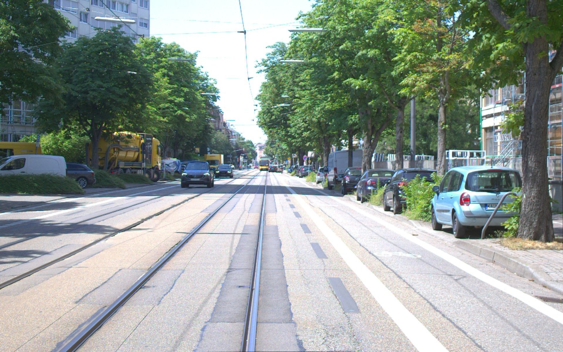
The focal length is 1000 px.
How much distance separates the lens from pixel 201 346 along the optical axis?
833 cm

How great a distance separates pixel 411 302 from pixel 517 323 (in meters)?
1.49

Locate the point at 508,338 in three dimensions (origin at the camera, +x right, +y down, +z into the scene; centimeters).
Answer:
(211, 152, 925)

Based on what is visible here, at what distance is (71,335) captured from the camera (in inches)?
346

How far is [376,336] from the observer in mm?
8966

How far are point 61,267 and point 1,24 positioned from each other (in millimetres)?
29932

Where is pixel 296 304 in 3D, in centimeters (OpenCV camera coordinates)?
(19, 143, 1094)

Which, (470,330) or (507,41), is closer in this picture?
(470,330)

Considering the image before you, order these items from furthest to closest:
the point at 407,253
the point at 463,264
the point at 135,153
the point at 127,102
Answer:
the point at 135,153, the point at 127,102, the point at 407,253, the point at 463,264

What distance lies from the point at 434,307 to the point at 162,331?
11.2 feet

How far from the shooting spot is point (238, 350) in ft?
27.0

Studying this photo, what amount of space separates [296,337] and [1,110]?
3849cm

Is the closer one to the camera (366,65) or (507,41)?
(507,41)

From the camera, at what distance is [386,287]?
12.6 metres

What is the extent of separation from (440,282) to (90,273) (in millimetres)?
4779

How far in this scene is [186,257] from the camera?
53.3 ft

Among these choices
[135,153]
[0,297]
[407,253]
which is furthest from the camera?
[135,153]

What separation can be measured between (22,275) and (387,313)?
546 centimetres

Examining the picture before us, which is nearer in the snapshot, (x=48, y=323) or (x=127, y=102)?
(x=48, y=323)

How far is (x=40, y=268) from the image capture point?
563 inches

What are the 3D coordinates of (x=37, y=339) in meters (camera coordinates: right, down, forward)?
(-2.08, 1.43, 8.66)

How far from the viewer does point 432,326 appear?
980 cm

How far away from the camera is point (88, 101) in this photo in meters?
68.8
